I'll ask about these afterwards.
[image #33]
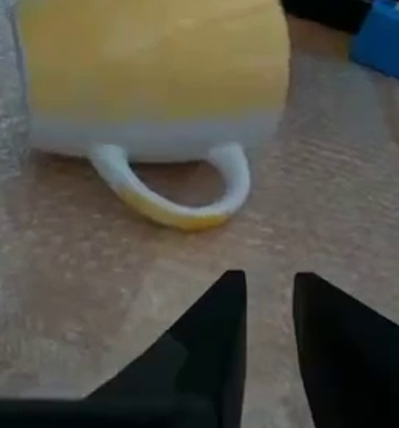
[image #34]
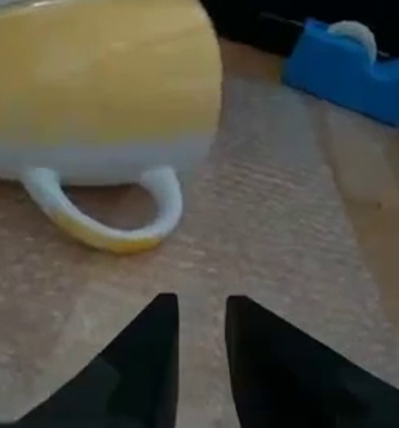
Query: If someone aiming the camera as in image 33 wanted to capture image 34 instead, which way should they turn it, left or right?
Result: right
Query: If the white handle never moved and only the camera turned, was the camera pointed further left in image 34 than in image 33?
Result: no
